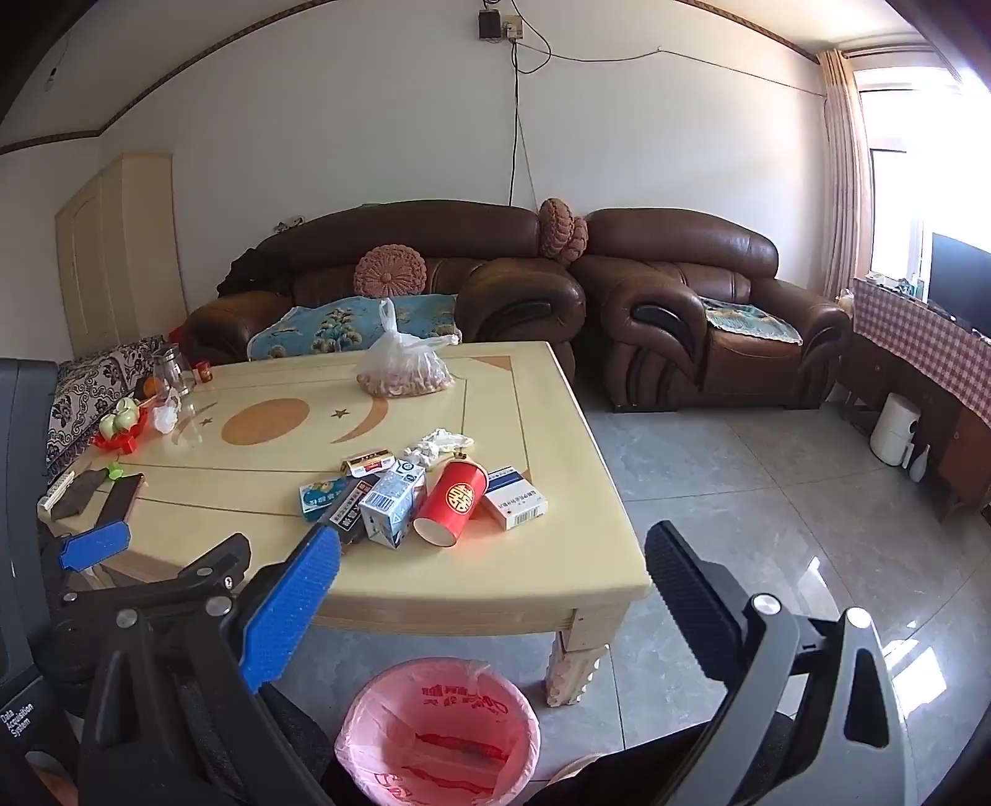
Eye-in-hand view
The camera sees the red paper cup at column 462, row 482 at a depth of 0.422 metres.
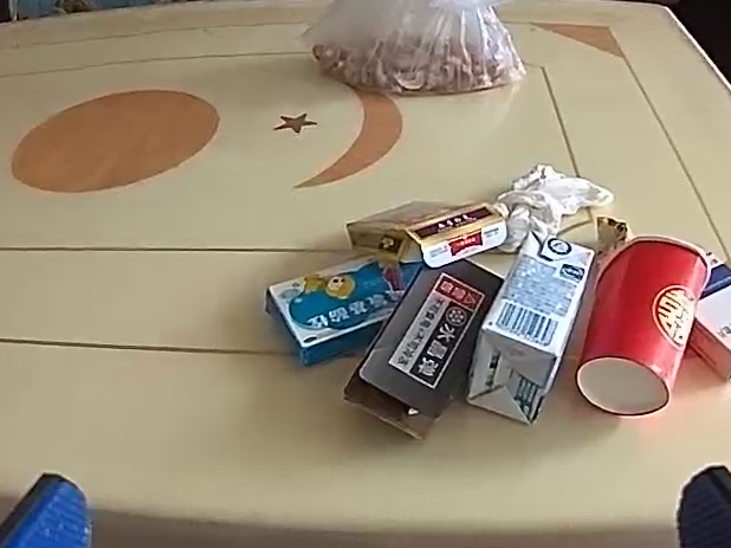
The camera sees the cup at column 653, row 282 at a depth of 0.381 metres.
